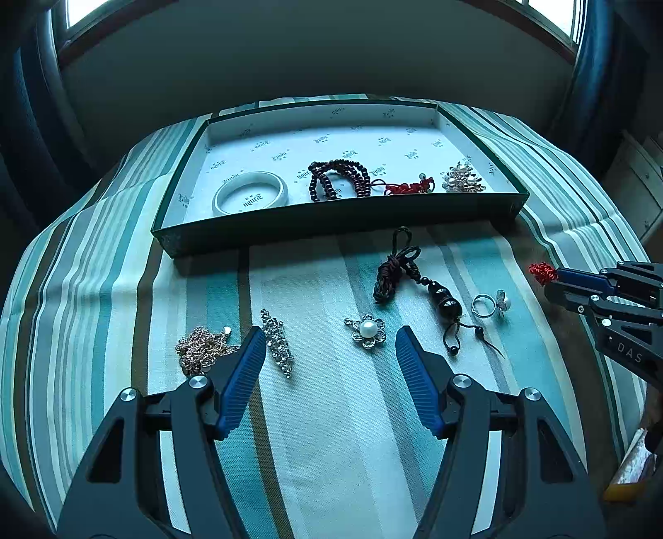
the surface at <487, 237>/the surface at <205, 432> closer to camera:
The surface at <205, 432>.
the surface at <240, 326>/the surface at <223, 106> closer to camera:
The surface at <240, 326>.
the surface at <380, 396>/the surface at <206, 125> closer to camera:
The surface at <380, 396>.
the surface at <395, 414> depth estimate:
122 mm.
